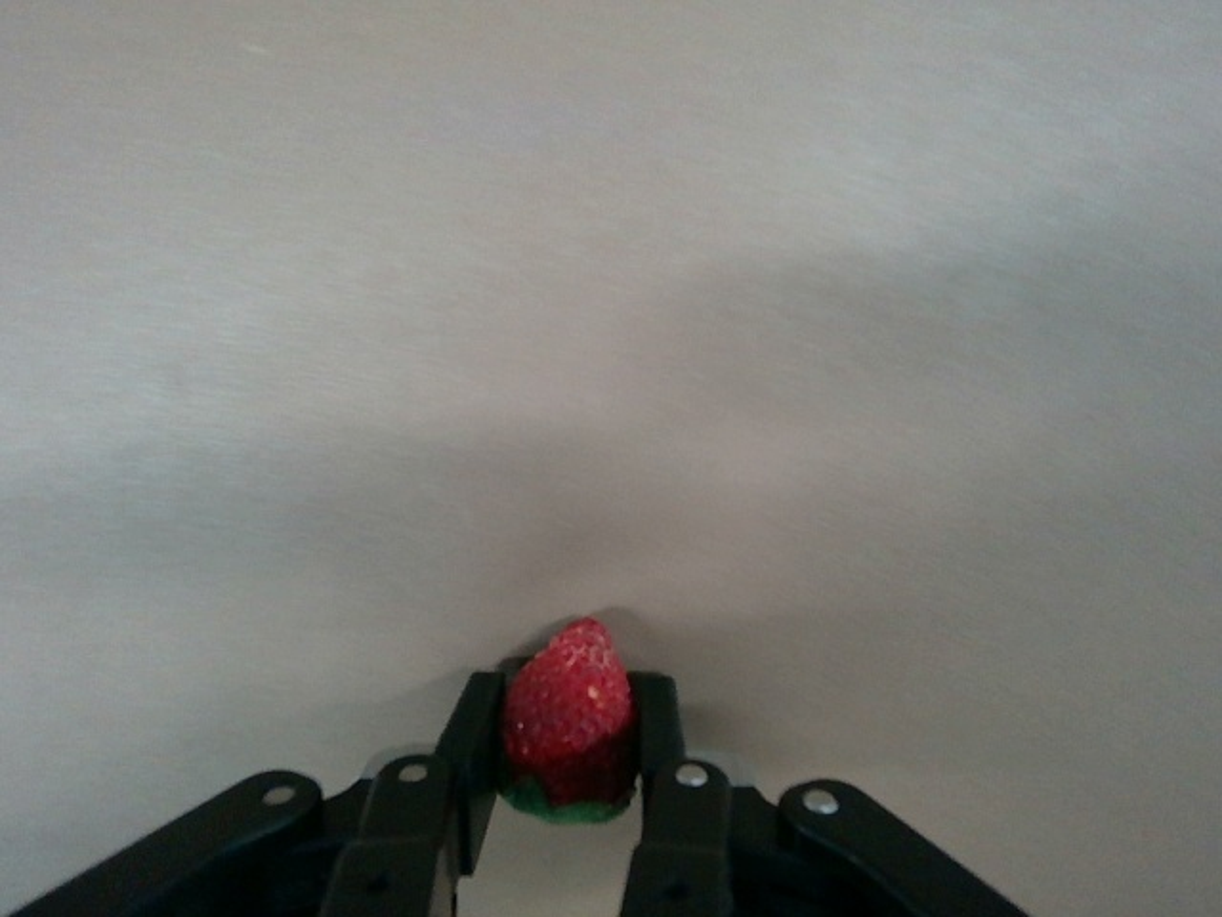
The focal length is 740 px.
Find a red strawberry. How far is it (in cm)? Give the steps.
Pixel: (569, 709)
Opposite edges: (568, 623), (568, 820)
Size in the image = 820 - 623 = 197 px
Actual size ≈ 3.6 cm
Distance = focal length * actual size / size in the image = 740 * 3.6 / 197 = 13.5 cm
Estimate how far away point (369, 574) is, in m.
0.157
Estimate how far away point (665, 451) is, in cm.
14.9
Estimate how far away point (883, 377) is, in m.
0.145
